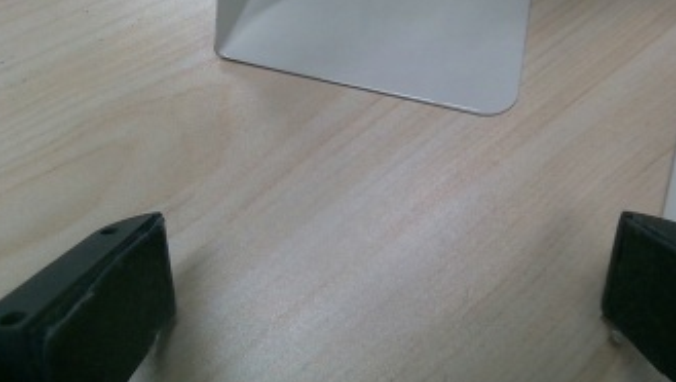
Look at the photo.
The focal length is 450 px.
Check if the spot at pixel (335,346) is closer to camera than the spot at pixel (467,79). Return JSON.
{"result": true}

Check if the spot at pixel (584,29) is closer to camera than the spot at pixel (331,358). Return JSON.
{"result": false}

Check if the spot at pixel (387,358) is closer to camera than the spot at pixel (77,50). Return JSON.
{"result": true}

So how far away from us is the spot at pixel (177,292) in this picture, in m? Return JSON.
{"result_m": 0.099}

Now find how far the spot at pixel (467,79) is from the spot at pixel (331,358). In m, please. Return JSON.
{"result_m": 0.084}

If you measured straight from the spot at pixel (584,29) to the spot at pixel (77,50) with a ruler, what would you get, in m? Return JSON.
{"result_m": 0.154}

